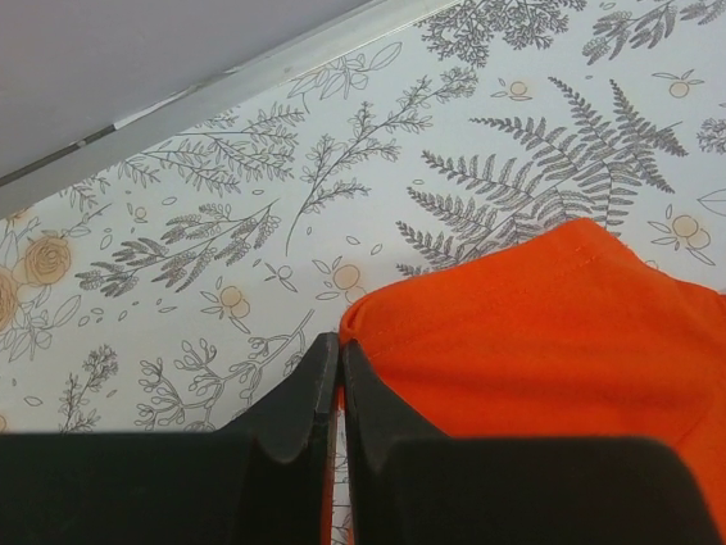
Need depth of the spot at x=589, y=136 from the camera. Measure in cm.
Answer: 24 cm
Give the depth of the spot at x=303, y=304 relative to the camera. Measure in cm.
Answer: 24 cm
distance camera the spot at x=180, y=162
Measure in cm.
Answer: 26 cm
What is the Euclidean distance between the spot at x=589, y=136 and the spot at x=281, y=503? Measure in cm.
Answer: 24 cm
What's the camera's distance to the spot at x=91, y=539? Measure in cm.
Answer: 3 cm
